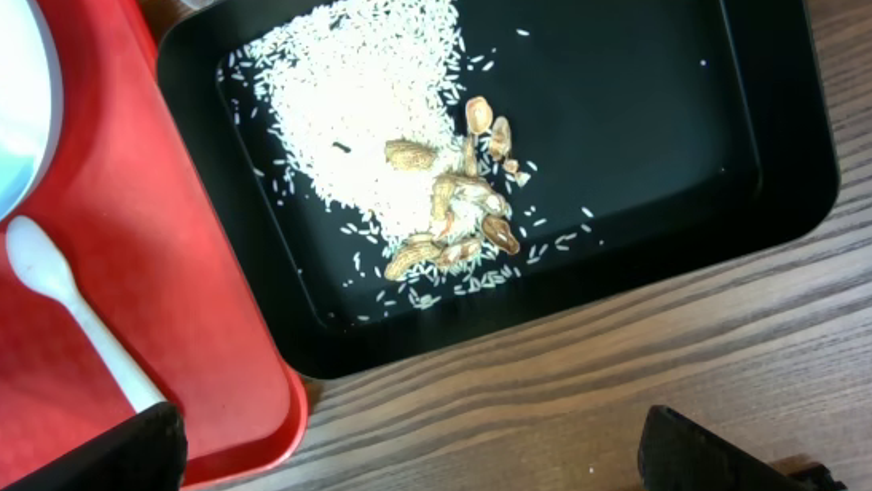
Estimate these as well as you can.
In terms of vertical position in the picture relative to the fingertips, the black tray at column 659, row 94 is further up.
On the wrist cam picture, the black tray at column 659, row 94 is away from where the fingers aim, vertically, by 3.1 centimeters up.
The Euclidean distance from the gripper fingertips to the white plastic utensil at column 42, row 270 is 29.9 centimeters.
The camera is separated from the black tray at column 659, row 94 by 25.1 centimeters.
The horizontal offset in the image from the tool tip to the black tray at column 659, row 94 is 12.0 centimeters to the right.
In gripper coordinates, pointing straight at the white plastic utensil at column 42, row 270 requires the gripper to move down.
